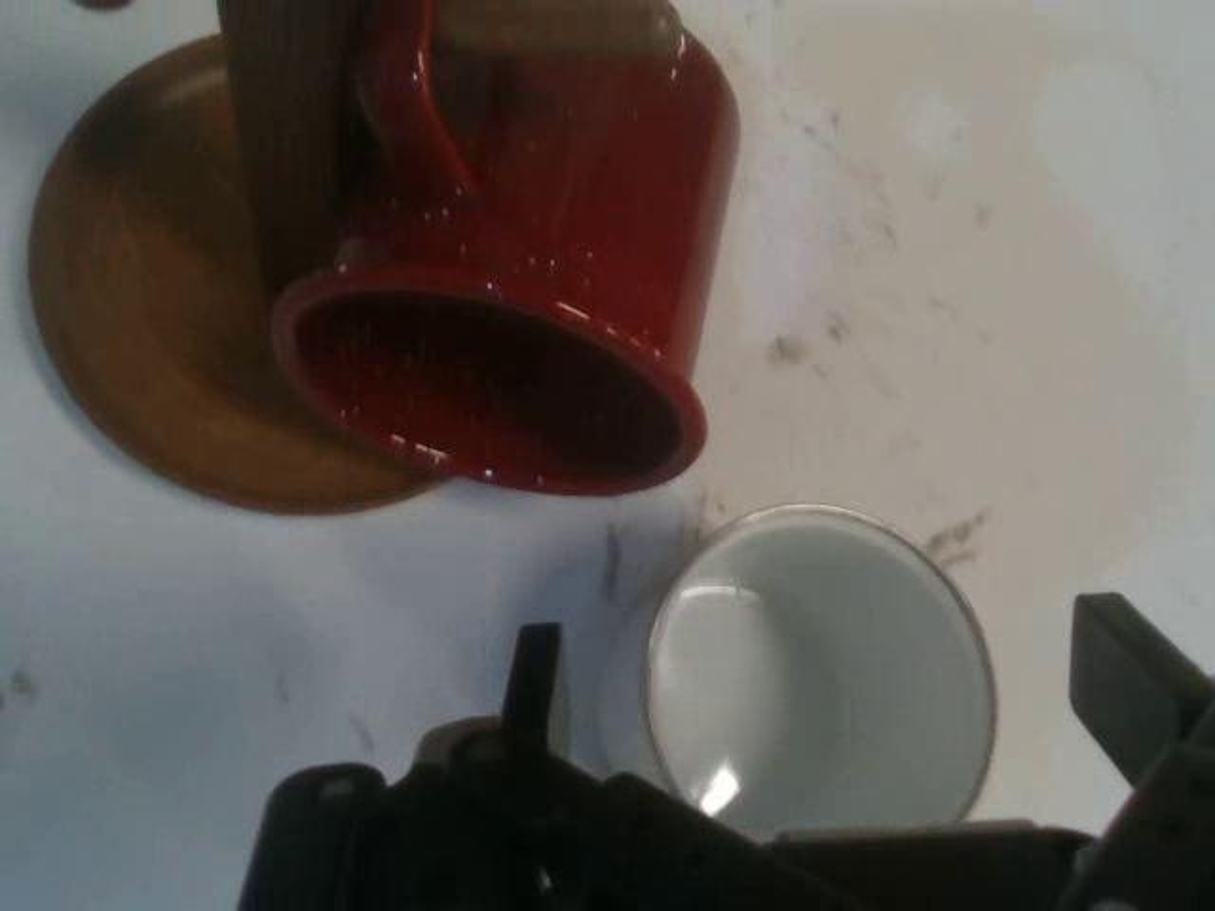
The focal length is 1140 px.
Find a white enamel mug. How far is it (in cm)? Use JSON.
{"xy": [807, 669], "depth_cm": 33.5}
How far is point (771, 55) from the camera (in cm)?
39.3
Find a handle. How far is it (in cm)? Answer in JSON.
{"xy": [420, 147], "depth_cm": 21.3}
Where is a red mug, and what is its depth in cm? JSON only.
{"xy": [500, 327], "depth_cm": 30.6}
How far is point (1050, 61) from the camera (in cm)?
41.7
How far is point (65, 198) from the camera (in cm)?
32.4
